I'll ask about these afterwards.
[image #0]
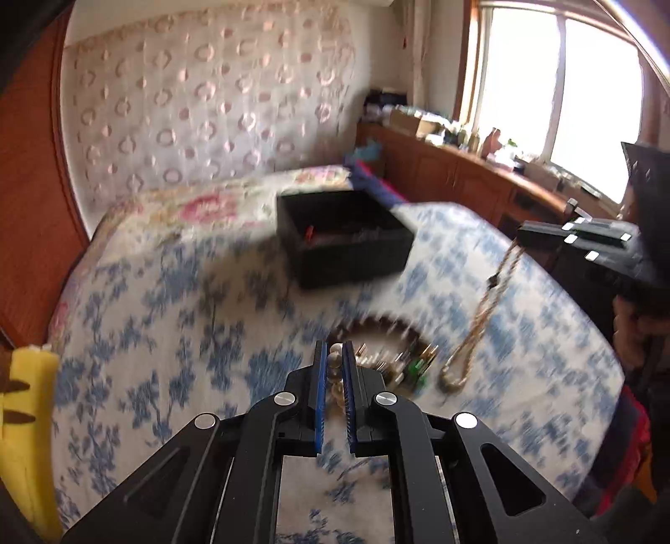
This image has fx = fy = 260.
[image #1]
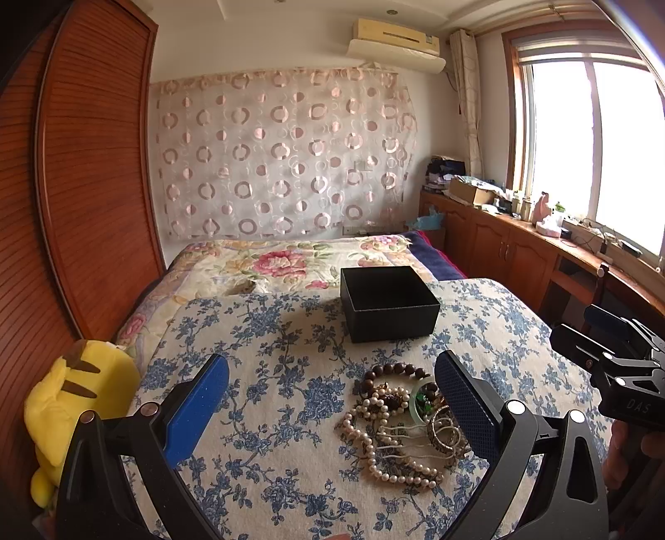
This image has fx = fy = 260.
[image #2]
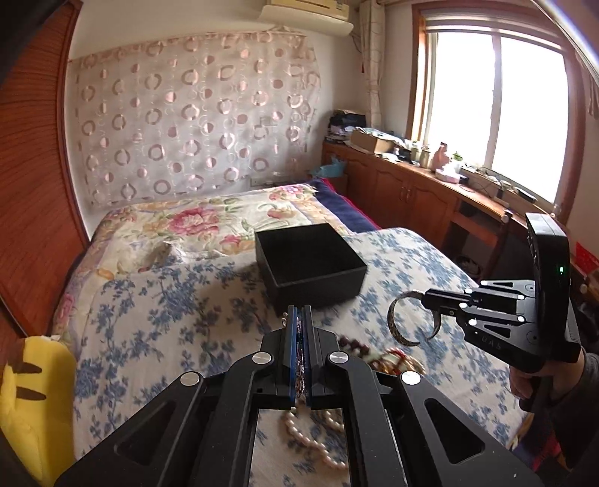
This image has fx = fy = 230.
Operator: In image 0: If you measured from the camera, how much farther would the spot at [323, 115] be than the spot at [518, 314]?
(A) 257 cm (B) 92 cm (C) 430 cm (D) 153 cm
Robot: (D) 153 cm
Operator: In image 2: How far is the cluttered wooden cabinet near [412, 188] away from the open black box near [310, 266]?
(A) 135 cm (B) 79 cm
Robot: (A) 135 cm
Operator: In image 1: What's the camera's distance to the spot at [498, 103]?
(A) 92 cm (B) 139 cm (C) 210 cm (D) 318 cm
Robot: (B) 139 cm
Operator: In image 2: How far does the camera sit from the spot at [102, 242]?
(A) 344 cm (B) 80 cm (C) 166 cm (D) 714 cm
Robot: (B) 80 cm
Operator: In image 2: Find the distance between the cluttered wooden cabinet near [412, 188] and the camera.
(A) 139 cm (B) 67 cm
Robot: (A) 139 cm
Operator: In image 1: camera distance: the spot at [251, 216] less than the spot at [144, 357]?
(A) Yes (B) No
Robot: (B) No
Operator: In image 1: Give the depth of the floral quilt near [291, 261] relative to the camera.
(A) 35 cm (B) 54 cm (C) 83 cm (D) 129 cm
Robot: (D) 129 cm
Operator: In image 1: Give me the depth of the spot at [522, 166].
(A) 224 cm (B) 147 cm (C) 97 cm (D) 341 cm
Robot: (B) 147 cm
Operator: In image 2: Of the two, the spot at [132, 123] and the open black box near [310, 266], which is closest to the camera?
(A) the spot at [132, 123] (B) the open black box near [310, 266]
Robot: (B) the open black box near [310, 266]
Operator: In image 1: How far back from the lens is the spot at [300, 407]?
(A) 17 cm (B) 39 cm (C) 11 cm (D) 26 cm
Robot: (D) 26 cm
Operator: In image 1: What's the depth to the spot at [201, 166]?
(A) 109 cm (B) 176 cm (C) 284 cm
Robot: (B) 176 cm
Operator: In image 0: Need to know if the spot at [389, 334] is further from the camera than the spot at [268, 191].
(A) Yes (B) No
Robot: (B) No
